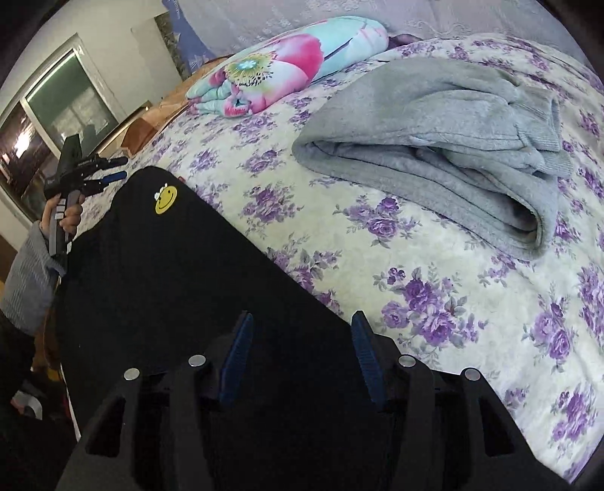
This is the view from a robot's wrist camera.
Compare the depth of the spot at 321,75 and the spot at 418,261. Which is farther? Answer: The spot at 321,75
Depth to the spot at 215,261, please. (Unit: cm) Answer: About 18.2cm
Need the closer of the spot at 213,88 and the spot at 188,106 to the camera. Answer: The spot at 213,88
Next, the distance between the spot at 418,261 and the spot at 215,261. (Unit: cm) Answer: About 15.2cm
